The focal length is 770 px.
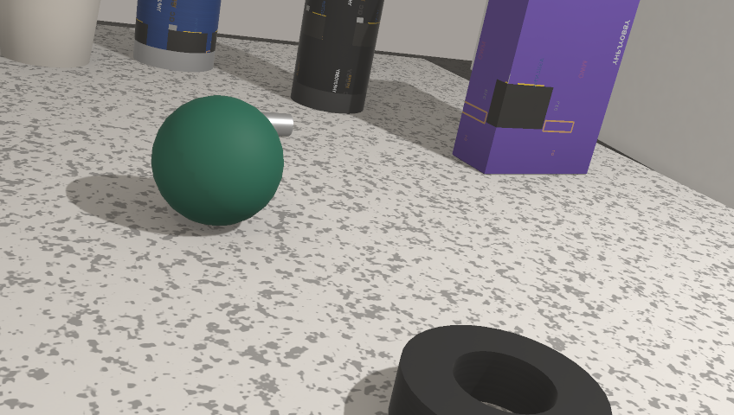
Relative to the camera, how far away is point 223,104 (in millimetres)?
319

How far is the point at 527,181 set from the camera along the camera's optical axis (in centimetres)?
49.7

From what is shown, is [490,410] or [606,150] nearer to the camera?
[490,410]

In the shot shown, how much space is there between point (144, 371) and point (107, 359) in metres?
0.013

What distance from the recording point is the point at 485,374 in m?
0.247

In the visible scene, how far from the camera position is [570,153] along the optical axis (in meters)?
0.522

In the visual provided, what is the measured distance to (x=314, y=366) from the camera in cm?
25.2

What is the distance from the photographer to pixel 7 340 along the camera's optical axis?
0.233 meters

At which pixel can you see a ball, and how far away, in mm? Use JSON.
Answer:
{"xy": [217, 160], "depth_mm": 307}

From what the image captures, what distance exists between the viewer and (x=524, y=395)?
0.244 m

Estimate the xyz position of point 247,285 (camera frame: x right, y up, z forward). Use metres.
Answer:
(-0.046, -0.030, 0.294)

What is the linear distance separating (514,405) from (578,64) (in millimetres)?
304

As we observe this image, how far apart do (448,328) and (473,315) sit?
5.6 cm

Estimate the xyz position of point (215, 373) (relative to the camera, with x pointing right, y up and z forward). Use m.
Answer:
(-0.047, -0.051, 0.238)

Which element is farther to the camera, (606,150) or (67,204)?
(606,150)

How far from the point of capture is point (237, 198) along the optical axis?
1.034ft

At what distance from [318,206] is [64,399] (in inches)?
7.51

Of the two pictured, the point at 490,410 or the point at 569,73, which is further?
the point at 569,73
